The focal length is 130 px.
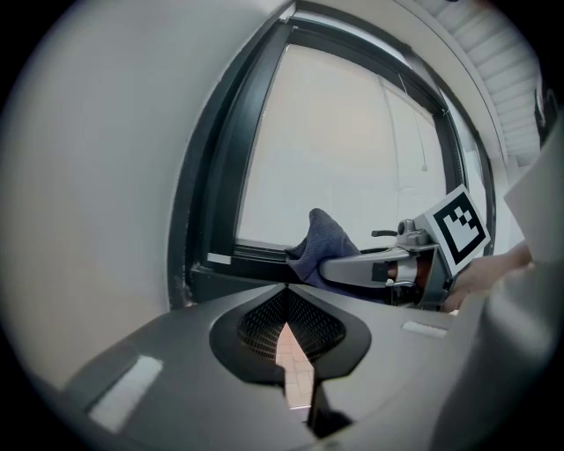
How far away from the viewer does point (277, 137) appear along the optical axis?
0.27 meters

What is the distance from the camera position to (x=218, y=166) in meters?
0.18

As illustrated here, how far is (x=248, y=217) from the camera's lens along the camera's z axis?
26.7 cm

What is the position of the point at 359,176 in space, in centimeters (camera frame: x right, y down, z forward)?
(18.7, -11.5, 29.6)

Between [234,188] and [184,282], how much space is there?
159 mm

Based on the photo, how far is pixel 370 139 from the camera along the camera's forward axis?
30.1cm

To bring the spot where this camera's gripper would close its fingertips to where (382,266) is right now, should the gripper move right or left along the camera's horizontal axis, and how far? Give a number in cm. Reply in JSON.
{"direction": "right", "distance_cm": 8.9}

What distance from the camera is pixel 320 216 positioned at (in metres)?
0.15

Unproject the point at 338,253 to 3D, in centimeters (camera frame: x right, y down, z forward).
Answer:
(6.3, 3.6, 14.5)

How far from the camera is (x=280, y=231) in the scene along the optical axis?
0.28 m

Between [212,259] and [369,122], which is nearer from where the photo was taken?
[212,259]

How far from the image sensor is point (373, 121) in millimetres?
302

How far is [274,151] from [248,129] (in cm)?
9.8

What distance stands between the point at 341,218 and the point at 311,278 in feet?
0.62

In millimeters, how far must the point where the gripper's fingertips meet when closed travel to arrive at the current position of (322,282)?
60

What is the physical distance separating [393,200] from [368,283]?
1.054 feet

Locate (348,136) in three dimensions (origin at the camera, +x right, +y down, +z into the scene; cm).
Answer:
(16.8, -22.4, 29.2)

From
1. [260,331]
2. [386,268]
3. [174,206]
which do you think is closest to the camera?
[260,331]

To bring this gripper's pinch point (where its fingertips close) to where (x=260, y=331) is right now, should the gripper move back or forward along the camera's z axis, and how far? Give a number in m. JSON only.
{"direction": "back", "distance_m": 0.043}

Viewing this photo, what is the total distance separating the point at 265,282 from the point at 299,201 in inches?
6.81

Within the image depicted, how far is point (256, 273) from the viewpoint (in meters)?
0.19

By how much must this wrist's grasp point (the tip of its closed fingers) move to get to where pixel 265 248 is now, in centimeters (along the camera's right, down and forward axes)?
(-3.9, -0.9, 11.1)

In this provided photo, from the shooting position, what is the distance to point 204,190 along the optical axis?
17.8 cm

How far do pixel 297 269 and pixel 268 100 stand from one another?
385 mm

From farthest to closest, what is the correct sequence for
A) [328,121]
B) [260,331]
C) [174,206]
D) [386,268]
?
1. [328,121]
2. [174,206]
3. [386,268]
4. [260,331]

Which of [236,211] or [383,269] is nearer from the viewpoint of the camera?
[383,269]

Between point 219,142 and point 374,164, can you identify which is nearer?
point 219,142
